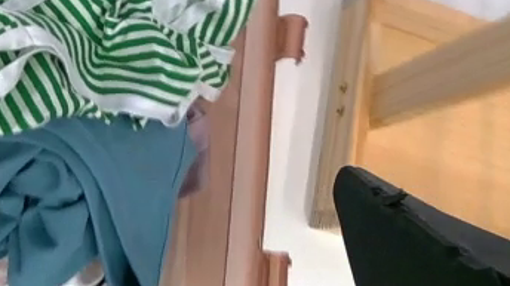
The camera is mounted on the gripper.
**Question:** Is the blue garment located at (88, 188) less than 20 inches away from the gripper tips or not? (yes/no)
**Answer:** yes

